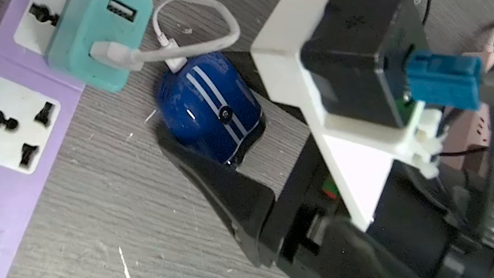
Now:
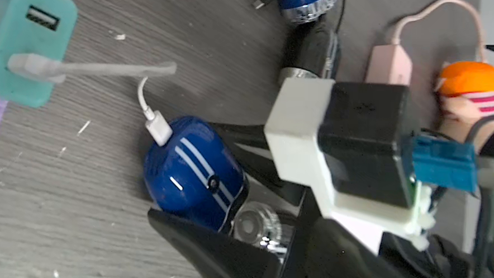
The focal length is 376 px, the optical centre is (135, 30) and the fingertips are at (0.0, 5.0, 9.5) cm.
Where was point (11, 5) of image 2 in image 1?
out of view
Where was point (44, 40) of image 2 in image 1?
[123, 30]
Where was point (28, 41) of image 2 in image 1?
[109, 30]
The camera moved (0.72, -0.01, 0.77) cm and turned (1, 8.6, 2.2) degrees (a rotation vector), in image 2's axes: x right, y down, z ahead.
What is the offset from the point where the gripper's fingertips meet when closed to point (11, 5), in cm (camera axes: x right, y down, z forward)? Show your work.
In image 1: out of view, so can't triangulate
Depth by eye ≈ 12.8 cm
Right of the camera = (x − centre x) × depth ÷ focal length = (11 − 135) × 12.8 ÷ 376 = -4.2 cm
Down from the camera = (y − centre y) × depth ÷ focal length = (5 − 30) × 12.8 ÷ 376 = -0.9 cm
From the fingertips = (right, down, depth) − fingertips = (-4.2, -0.9, 12.8) − (0.0, 5.0, 9.5) = (-4.2, -5.9, 3.3) cm
Is that point where the fingertips would close? no
